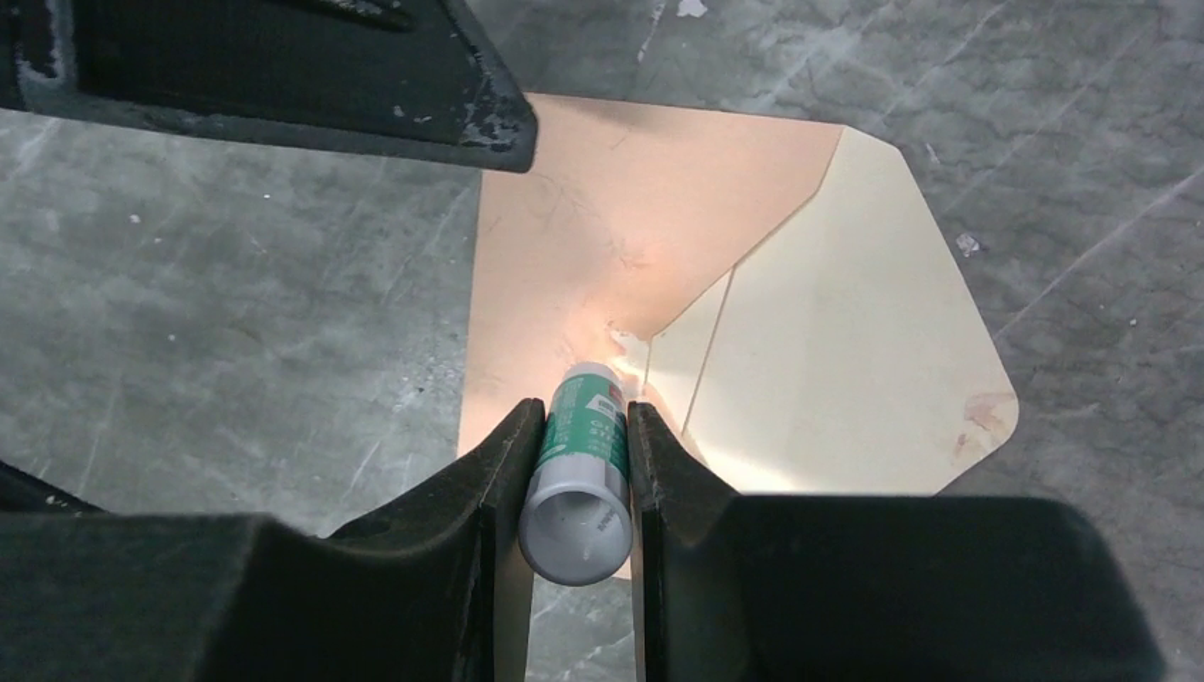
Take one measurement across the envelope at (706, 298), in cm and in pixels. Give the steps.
Actual size ≈ 16.6 cm
Edges: (474, 275), (984, 327)
Apparent size = sqrt((984 - 474)^2 + (327 - 275)^2) = 513 px
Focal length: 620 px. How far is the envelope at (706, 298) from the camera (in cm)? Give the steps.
Distance from the camera = focal length * actual size / apparent size = 620 * 16.6 / 513 = 20.1 cm
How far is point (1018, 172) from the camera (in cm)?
18.5
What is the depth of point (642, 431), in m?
0.119
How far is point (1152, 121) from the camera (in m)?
0.179
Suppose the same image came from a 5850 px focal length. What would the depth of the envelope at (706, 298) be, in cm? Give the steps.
Distance from the camera = focal length * actual size / apparent size = 5850 * 16.6 / 513 = 189.3 cm
